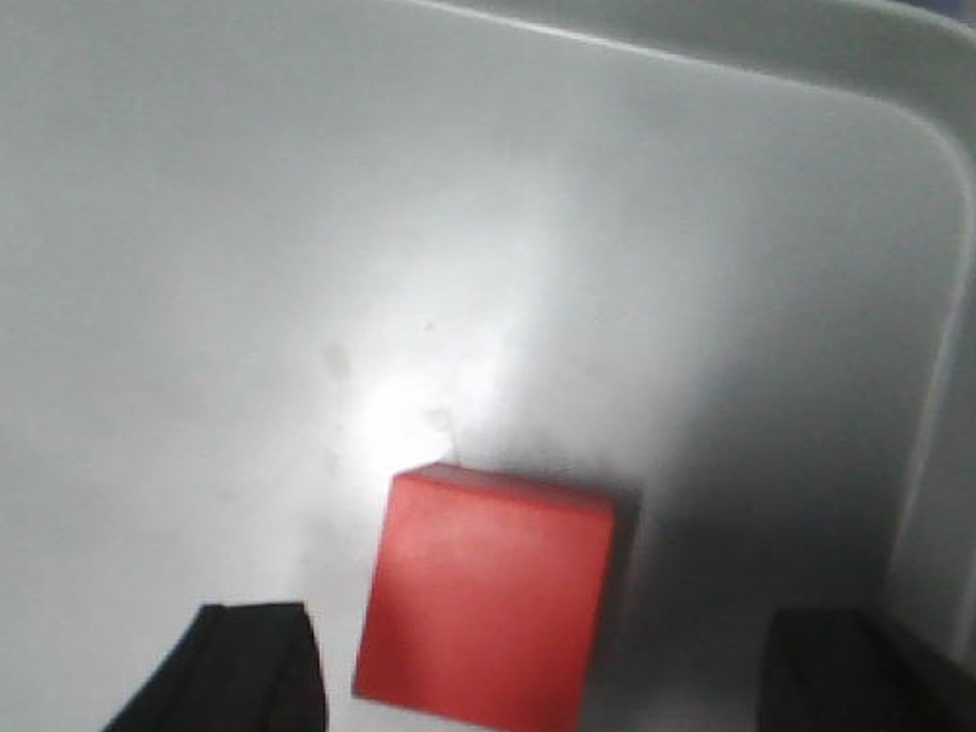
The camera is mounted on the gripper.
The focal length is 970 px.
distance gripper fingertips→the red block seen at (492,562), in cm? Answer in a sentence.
Distance from the claw tips to the red block seen at (492,562) is estimated at 3.1 centimeters.
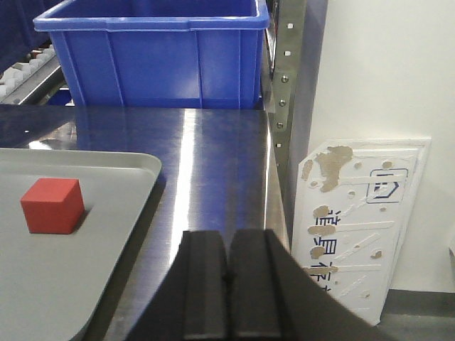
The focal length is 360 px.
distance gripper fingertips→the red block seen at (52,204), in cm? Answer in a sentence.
Distance from the claw tips to the red block seen at (52,204) is estimated at 23.4 centimeters.
